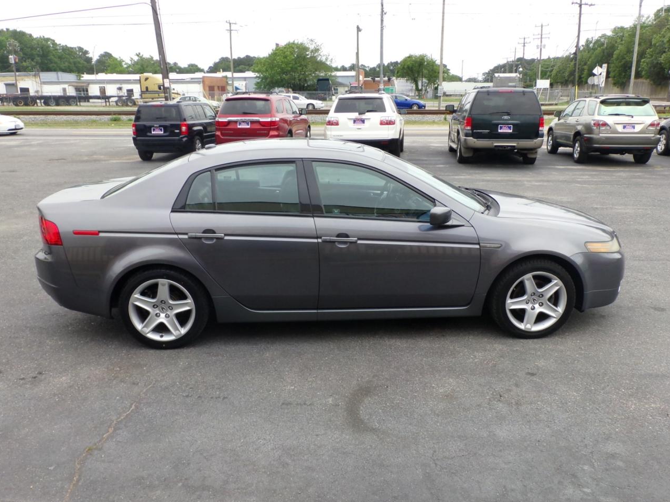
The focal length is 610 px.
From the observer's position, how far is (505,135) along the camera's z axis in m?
14.6

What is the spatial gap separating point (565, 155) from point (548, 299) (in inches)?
563

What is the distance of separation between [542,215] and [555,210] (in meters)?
0.35

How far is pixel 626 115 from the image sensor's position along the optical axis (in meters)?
14.5

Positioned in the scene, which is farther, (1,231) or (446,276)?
(1,231)

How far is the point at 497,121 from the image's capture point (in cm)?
1450

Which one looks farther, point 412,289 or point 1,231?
point 1,231

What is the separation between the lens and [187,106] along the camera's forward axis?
17.0 metres

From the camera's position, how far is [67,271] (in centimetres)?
451

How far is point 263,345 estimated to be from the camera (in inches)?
184

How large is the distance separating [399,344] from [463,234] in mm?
968

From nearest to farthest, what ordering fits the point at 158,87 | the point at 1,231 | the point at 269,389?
1. the point at 269,389
2. the point at 1,231
3. the point at 158,87

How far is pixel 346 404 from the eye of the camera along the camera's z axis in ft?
12.3

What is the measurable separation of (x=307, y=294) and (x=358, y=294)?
39 centimetres

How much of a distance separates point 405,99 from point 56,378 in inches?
1879

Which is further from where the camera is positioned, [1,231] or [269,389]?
[1,231]

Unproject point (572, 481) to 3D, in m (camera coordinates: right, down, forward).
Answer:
(1.19, 1.16, 3.01)

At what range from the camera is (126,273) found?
14.6ft

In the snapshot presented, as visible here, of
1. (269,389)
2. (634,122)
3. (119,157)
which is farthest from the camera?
(119,157)

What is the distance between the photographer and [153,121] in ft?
54.3

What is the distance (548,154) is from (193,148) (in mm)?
10325

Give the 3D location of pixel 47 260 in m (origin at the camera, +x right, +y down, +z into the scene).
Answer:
(-2.16, 0.07, 4.58)

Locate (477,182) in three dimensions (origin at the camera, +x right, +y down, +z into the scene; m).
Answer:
(3.01, -1.44, 12.74)
